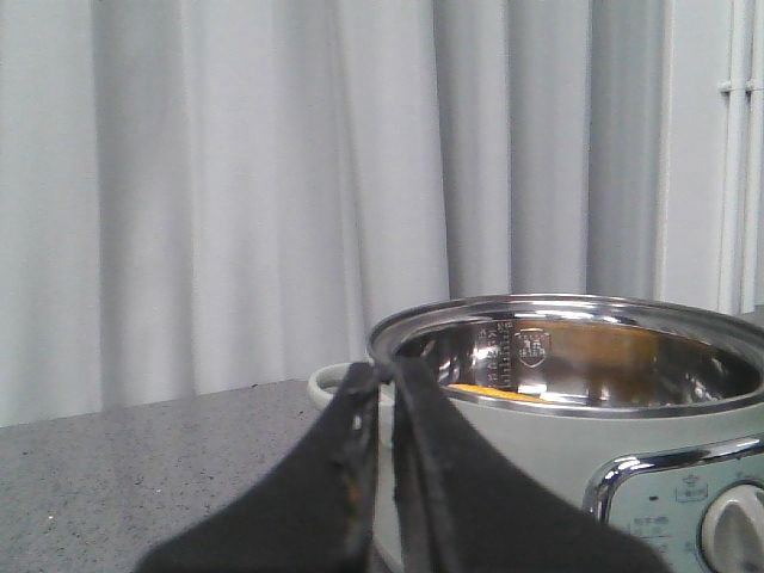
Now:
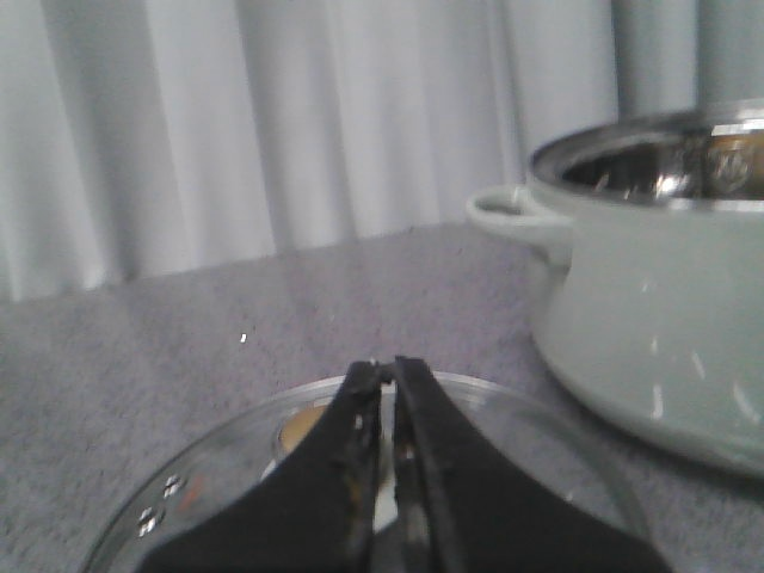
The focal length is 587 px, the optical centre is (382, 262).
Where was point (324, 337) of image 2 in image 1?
[147, 513]
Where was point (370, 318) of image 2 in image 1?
[203, 489]
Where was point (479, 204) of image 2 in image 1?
[320, 382]
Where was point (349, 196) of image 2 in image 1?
[191, 350]
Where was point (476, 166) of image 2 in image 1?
[322, 325]
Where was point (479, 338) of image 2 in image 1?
hidden
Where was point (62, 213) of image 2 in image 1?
out of view
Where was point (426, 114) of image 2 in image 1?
[276, 274]
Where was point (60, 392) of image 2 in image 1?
out of view
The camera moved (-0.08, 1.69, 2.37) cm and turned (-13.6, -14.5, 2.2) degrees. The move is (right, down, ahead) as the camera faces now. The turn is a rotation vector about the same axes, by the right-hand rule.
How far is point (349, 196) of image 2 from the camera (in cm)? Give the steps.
In image 1: (191, 350)
Lens distortion: small
With the camera's turn undone = (191, 350) rotated by (13.6, 14.5, -2.2) degrees = (348, 212)
Parallax in y = 212 - 196 = 16 px
Pixels from centre = 212 - 262 = -50 px
Depth = (focal length * move down - pixels from centre * move ahead) / parallax = (587 * 1.69 - (-50) * 2.37) / 16 = (992.03 - (-118.5)) / 16 = 1110.53 / 16 = 69.4 cm
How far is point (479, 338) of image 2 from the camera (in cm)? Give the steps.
In image 1: hidden, so can't triangulate
Depth ≈ 43.4 cm
